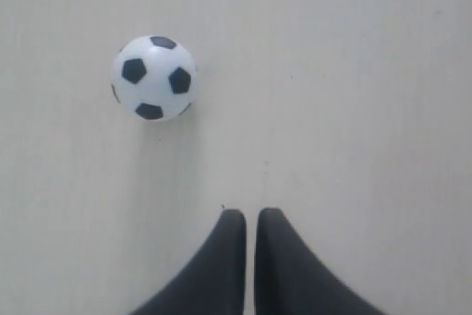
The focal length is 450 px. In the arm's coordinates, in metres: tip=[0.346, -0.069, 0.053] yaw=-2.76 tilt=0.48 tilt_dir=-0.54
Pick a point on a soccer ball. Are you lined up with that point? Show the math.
Soccer ball: pixel (152, 78)
Spot straight below the gripper: (306, 223)
Offset right in the picture ≈ -0.052 m
Offset up in the picture ≈ 0.056 m
Picture right, in the arm's axes = (cos(yaw), sin(yaw)) = (cos(-2.76), sin(-2.76)) = (-0.928, -0.372)
Picture up, in the arm's axes = (-sin(yaw), cos(yaw)) = (0.372, -0.928)
Move = offset right * picture right + offset up * picture up = -0.052 * (-0.928, -0.372) + 0.056 * (0.372, -0.928) = (0.069, -0.033) m
Goal = tip + move = (0.346, -0.069) + (0.069, -0.033) = (0.415, -0.102) m
Distance to move = sqrt(0.069^2 + (-0.033)^2) = 0.076 m
Lined up (within 0.02 m)? 0.076 >= 0.02, so no
